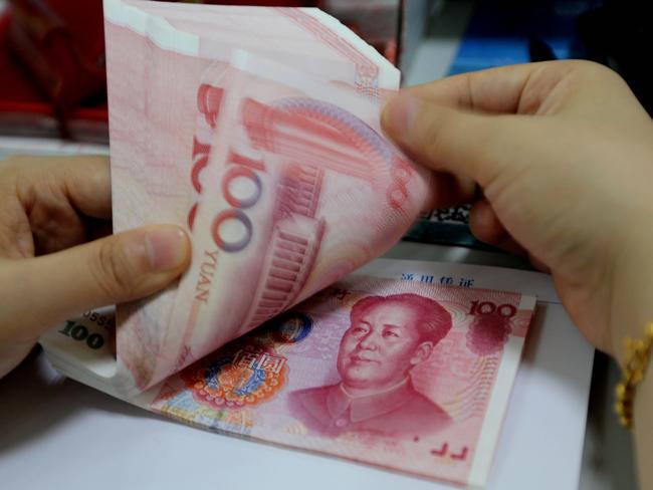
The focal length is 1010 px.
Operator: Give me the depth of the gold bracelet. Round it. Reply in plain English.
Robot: I'd say 31 centimetres.
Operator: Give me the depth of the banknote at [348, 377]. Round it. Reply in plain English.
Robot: I'd say 34 centimetres.
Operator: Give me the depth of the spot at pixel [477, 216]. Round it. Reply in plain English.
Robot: I'd say 38 centimetres.
